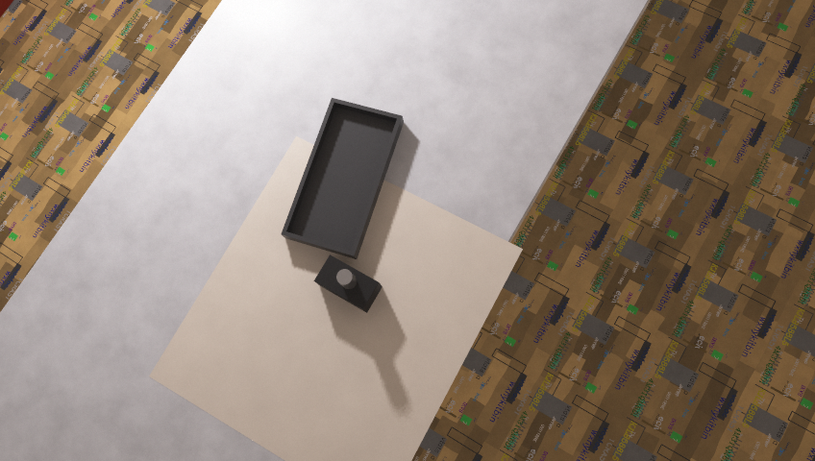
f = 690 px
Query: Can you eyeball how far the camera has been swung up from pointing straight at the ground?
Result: Around 16°
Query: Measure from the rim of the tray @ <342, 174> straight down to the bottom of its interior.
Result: Around 1.8 cm
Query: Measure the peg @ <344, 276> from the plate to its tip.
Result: Around 3.7 cm
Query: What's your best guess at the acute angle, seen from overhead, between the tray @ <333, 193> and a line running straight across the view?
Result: Around 72°
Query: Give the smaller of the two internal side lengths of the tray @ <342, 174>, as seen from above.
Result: Around 10.7 cm
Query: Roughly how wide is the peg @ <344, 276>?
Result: Around 2.3 cm
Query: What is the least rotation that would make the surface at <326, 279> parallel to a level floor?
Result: Around 0°
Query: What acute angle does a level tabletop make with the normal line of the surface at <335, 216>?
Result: Around 90°
